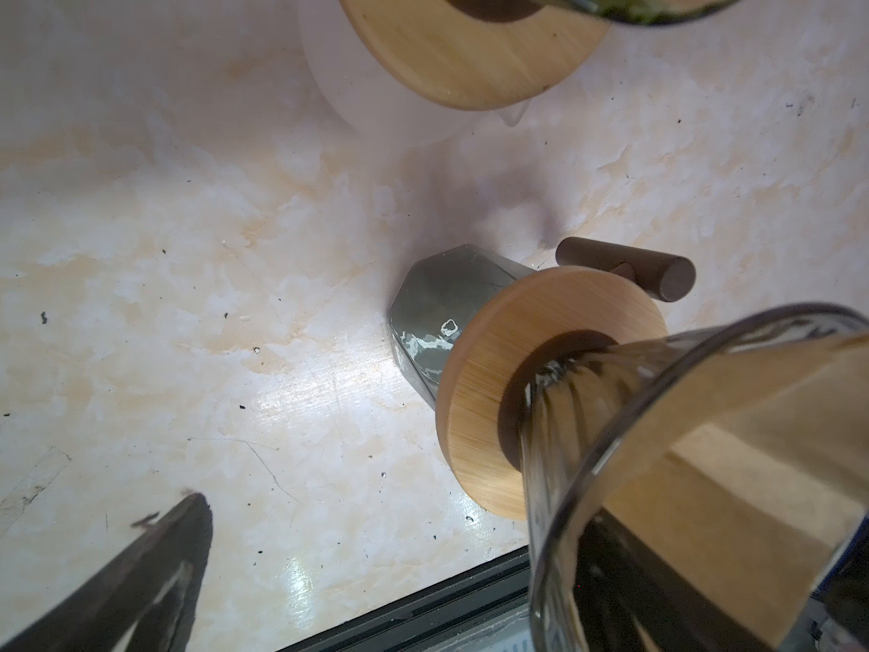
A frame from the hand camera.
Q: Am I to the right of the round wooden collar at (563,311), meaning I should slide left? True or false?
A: false
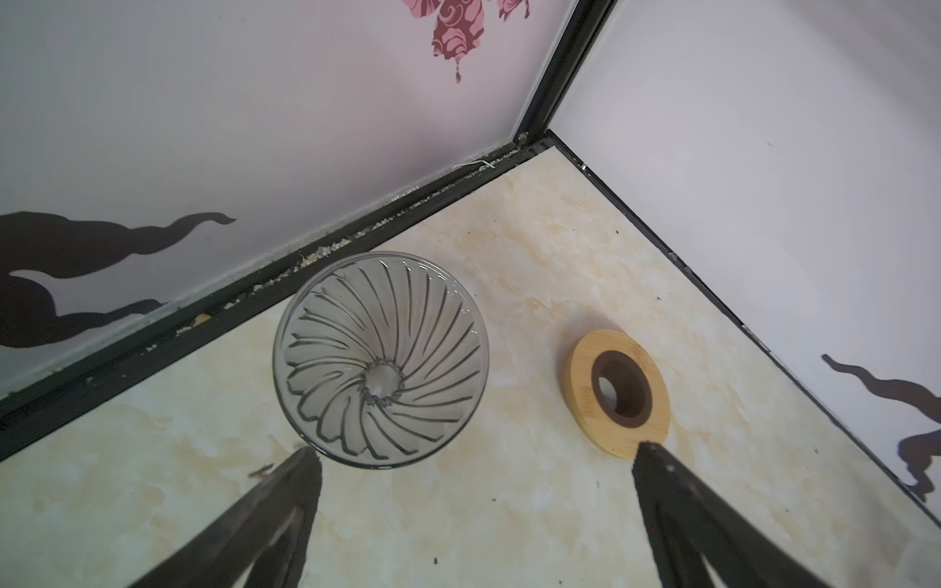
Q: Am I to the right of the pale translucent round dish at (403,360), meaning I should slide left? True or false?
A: true
